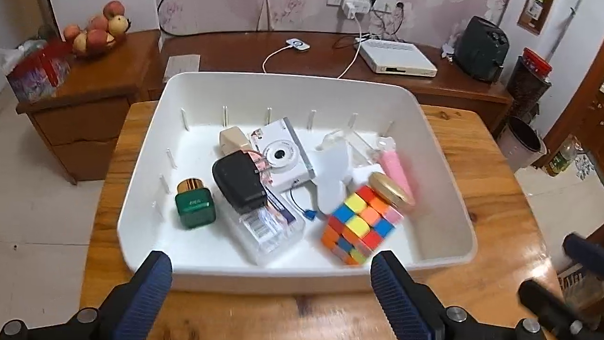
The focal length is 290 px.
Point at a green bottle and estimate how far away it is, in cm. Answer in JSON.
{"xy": [194, 205], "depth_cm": 27.5}
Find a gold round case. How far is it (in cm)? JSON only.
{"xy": [390, 188], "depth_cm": 26.5}
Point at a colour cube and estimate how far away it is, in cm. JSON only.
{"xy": [358, 225], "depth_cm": 25.2}
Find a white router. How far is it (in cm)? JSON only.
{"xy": [397, 61], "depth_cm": 101.8}
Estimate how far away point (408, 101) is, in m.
0.335
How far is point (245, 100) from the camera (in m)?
0.360
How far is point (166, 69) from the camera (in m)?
0.969
